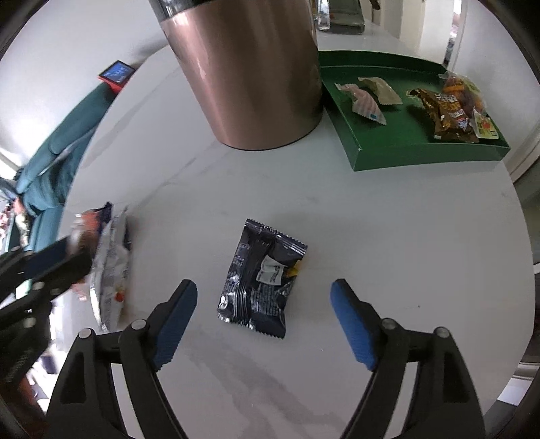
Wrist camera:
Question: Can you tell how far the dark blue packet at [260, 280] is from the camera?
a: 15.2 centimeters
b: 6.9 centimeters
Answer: a

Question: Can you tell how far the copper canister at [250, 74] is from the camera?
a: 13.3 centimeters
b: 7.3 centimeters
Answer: a

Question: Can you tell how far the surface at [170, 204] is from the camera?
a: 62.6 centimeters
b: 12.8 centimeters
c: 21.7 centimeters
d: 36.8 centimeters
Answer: c

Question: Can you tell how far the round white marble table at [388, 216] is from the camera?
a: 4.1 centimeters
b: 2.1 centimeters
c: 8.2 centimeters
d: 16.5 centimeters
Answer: d

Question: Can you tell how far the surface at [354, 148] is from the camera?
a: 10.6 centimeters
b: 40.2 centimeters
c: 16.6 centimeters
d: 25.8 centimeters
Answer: c

